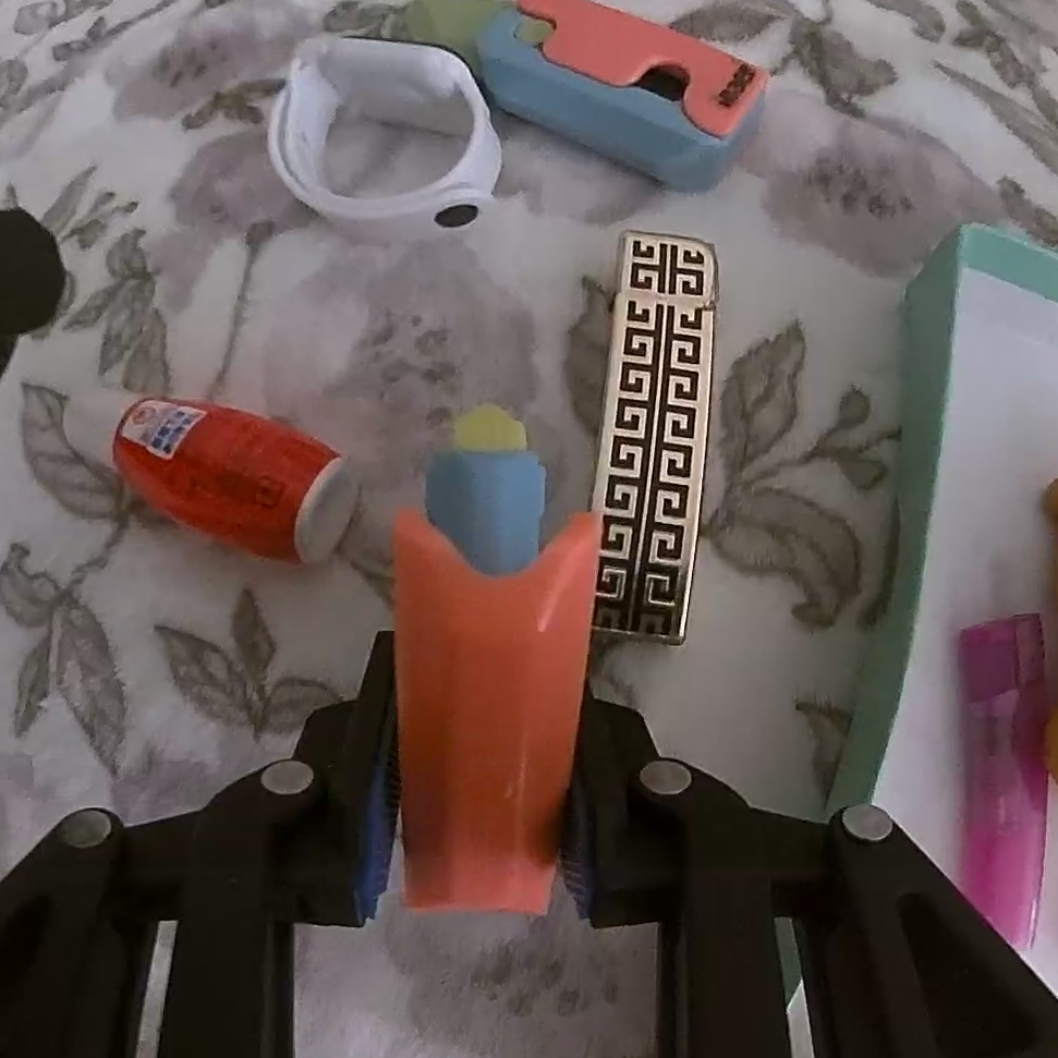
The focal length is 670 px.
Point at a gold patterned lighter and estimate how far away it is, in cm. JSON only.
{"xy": [667, 279], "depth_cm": 12.3}
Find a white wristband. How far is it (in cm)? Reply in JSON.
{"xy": [400, 83], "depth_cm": 13.8}
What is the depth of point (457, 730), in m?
0.077
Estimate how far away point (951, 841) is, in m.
0.097
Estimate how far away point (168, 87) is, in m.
0.185
